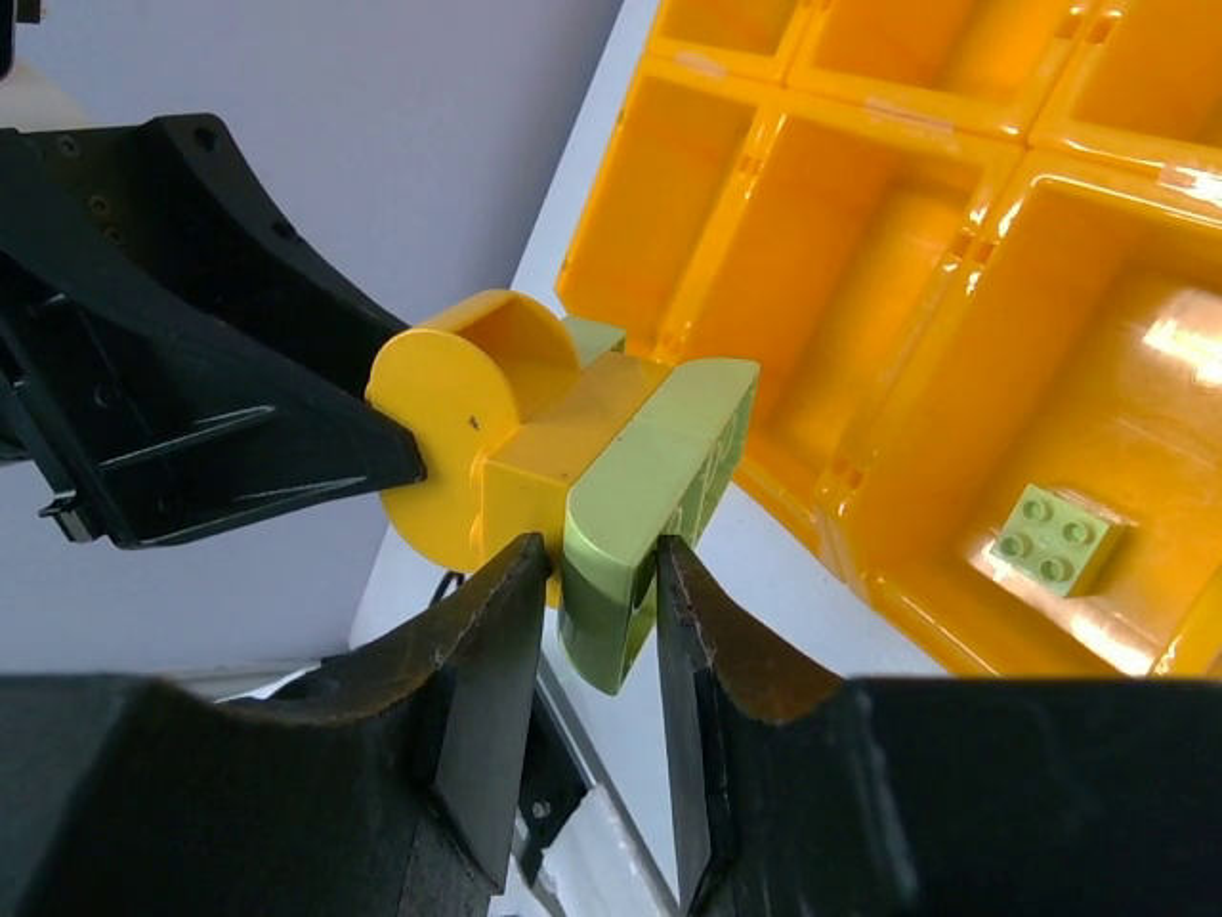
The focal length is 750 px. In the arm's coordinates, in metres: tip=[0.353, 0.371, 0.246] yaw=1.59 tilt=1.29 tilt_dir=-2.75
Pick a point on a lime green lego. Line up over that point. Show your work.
Lime green lego: pixel (650, 488)
Going straight down, the gripper lands at: (1053, 585)
Gap right in the image ≈ 0.012 m (as if seen from straight overhead; perspective puts the point's pixel left of the landing spot)
Gap up in the image ≈ 0.011 m
Image right, in the arm's axes = (cos(yaw), sin(yaw)) = (cos(1.59), sin(1.59)) = (-0.019, 1.000)
Image up, in the arm's axes = (-sin(yaw), cos(yaw)) = (-1.000, -0.019)
Move = gap right × image right + gap up × image up = 0.012 × (-0.019, 1.000) + 0.011 × (-1.000, -0.019) = (-0.011, 0.012) m
Target = tip + move = (0.353, 0.371) + (-0.011, 0.012) = (0.342, 0.383) m
Distance to move = √((-0.011)² + 0.012²) = 0.016 m
Lined up before the move (within 0.02 m)? 0.016 < 0.02, so yes
